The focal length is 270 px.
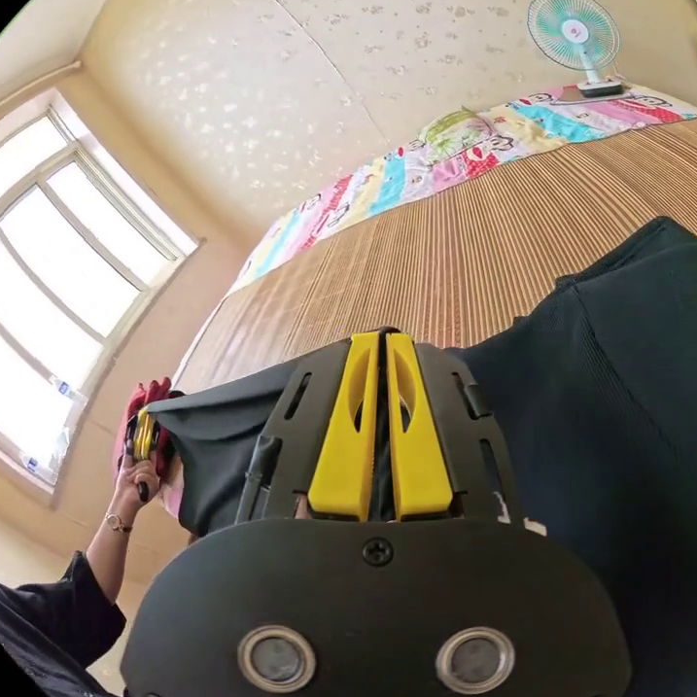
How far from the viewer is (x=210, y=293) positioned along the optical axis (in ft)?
7.12

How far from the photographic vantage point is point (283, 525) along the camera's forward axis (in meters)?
0.05

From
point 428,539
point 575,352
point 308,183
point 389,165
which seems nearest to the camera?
point 428,539

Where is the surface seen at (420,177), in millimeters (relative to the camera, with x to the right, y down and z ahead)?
(297, -739, 988)

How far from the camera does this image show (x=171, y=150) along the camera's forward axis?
1.74m

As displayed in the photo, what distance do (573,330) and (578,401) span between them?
2.36 inches

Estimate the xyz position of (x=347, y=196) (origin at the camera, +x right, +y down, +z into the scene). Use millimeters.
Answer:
(-19, -860, 1382)

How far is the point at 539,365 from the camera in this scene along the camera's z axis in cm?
19.5

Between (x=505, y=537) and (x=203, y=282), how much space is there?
2556mm

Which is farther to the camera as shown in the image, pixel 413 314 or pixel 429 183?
pixel 429 183

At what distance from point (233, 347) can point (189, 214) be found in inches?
78.14

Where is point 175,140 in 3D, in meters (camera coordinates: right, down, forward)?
(-1.574, -1.796, 1.663)

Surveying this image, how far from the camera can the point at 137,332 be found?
1.68m

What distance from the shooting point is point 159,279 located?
6.559ft

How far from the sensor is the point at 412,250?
65.2 cm

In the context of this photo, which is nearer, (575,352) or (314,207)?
(575,352)

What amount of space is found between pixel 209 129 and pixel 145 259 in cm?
123.2

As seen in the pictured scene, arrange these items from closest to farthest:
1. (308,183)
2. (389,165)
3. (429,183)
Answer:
(429,183) < (389,165) < (308,183)

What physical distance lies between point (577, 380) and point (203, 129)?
2694 millimetres

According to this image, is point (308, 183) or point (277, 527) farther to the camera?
point (308, 183)

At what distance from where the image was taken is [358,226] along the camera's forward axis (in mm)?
964

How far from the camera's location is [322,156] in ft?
5.60

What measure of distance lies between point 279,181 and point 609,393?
2428 mm
